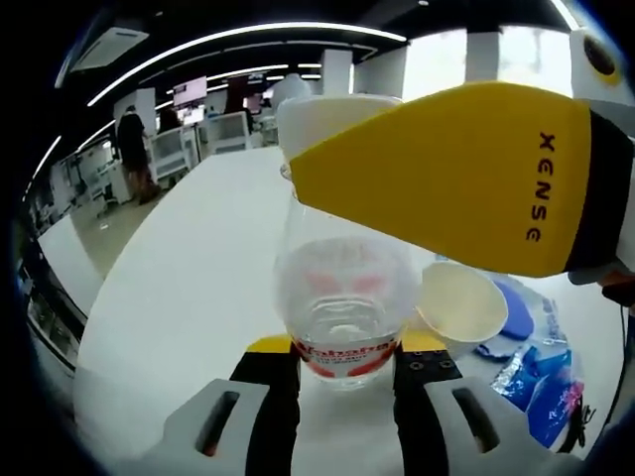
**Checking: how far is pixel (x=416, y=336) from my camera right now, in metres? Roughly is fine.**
0.09 meters

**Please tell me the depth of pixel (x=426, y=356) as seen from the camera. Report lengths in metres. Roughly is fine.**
0.07 meters

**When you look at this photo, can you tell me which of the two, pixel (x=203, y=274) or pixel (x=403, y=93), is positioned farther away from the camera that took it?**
pixel (x=403, y=93)

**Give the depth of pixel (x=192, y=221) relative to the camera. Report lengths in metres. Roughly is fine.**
0.32 meters

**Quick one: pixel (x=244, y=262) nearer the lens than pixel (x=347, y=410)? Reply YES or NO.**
NO

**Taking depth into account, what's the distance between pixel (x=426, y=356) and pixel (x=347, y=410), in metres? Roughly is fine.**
0.10 meters

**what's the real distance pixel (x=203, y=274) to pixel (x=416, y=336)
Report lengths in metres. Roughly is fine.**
0.25 meters

